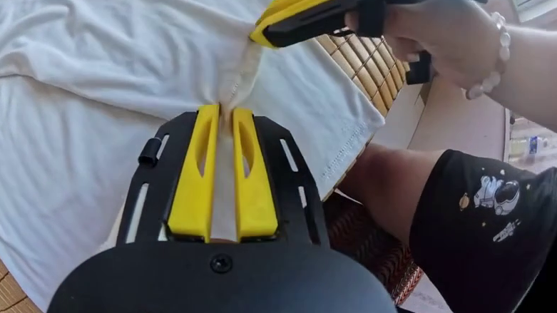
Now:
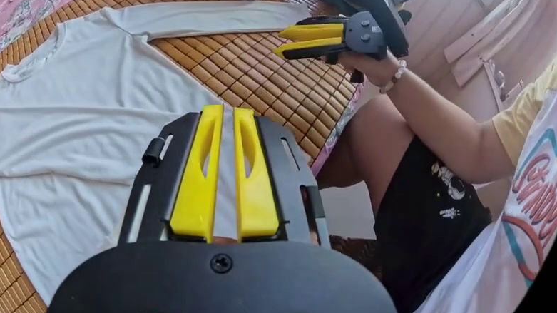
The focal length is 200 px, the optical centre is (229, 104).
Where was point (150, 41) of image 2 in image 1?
out of view
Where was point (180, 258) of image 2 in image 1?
on the gripper
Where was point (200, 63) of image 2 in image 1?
out of view
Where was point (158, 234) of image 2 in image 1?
on the gripper
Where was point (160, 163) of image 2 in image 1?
on the gripper
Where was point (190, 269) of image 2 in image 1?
on the gripper
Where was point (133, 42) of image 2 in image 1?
out of view
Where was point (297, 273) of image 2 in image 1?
on the gripper
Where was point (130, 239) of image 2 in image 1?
on the gripper
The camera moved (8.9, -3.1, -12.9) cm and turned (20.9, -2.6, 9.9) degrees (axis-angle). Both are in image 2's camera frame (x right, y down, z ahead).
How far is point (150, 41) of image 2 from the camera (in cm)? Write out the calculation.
Same point in image 1: out of view, so can't triangulate
Depth ≈ 46.8 cm
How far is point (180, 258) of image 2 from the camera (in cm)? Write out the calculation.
Same point in image 1: it moves with the camera, so can't triangulate
Depth ≈ 4.6 cm
